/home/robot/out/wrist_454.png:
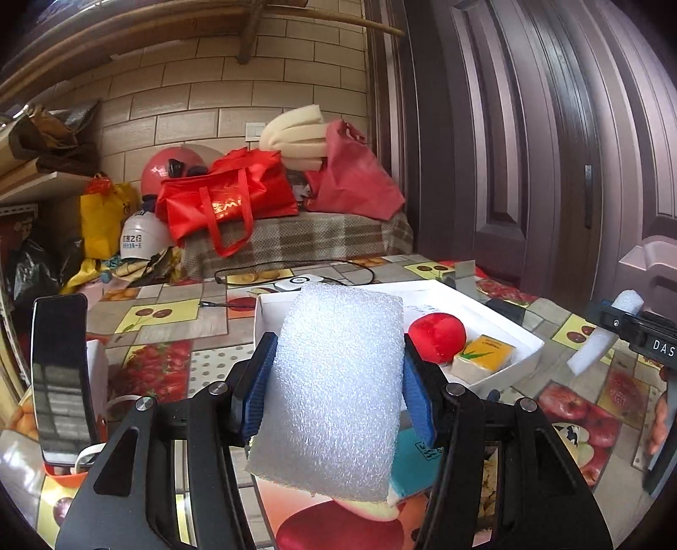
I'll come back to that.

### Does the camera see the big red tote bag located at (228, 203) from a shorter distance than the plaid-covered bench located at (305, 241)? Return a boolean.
True

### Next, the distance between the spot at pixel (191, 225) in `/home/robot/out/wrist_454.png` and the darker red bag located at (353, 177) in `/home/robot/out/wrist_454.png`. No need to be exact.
Approximately 19 in

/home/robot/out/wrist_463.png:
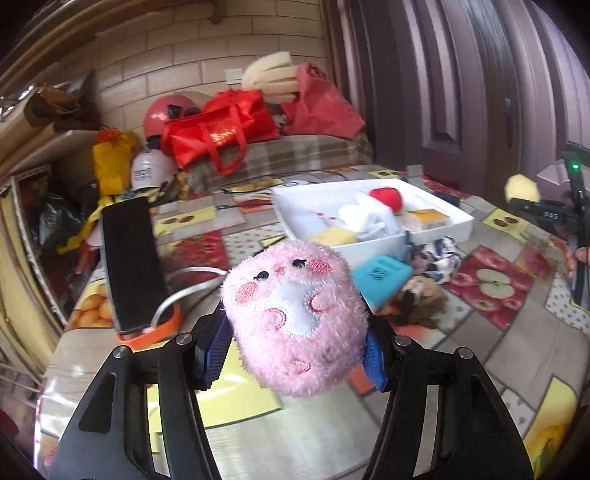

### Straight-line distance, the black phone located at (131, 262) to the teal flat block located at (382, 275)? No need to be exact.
Approximately 11 in

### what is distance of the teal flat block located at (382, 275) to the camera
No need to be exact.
Approximately 8 in

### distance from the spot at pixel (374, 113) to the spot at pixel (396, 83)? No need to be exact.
Approximately 8 in

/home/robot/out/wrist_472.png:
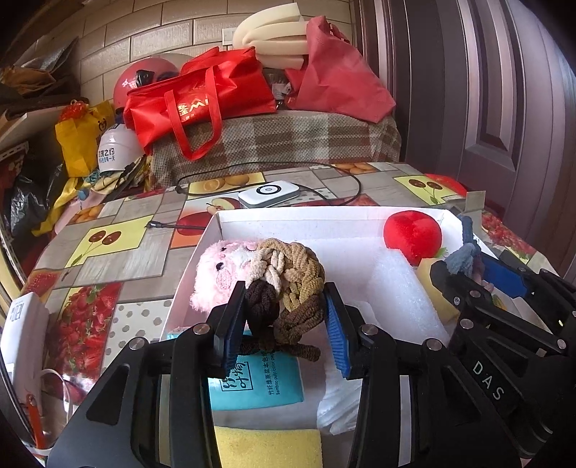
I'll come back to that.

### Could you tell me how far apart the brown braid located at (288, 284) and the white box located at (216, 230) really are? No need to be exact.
Approximately 6 in

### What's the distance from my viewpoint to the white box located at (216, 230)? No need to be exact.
Approximately 9 in

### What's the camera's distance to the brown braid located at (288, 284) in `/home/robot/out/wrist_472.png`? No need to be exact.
Approximately 4 in

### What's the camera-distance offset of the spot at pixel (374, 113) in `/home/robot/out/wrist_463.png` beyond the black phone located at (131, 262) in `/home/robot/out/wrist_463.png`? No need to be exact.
Approximately 24 in

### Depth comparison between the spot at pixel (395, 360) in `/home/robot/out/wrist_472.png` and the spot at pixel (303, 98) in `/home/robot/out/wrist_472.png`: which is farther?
The spot at pixel (303, 98) in `/home/robot/out/wrist_472.png`

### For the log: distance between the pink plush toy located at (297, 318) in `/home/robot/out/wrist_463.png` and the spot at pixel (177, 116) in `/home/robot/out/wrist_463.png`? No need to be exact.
Approximately 35 in

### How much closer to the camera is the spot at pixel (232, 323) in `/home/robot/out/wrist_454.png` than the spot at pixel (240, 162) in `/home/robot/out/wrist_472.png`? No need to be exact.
7 in

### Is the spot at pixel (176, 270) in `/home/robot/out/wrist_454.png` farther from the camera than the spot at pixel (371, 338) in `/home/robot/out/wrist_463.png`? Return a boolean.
True

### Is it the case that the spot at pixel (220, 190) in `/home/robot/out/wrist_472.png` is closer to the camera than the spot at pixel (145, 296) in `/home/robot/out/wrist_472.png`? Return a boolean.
False

